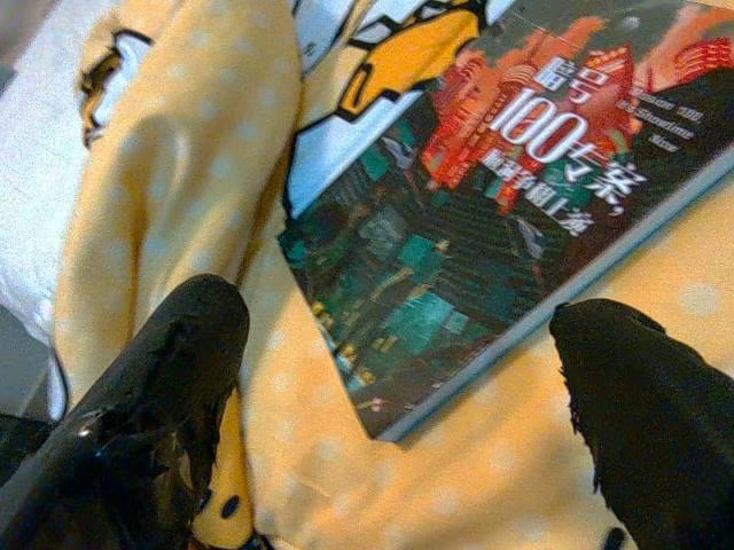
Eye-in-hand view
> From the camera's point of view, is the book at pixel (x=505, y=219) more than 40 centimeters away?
no
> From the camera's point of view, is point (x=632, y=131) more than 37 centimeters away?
no
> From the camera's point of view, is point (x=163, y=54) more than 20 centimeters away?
yes
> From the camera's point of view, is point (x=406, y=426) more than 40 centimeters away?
no
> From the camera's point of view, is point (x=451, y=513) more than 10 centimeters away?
yes
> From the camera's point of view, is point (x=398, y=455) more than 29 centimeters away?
no
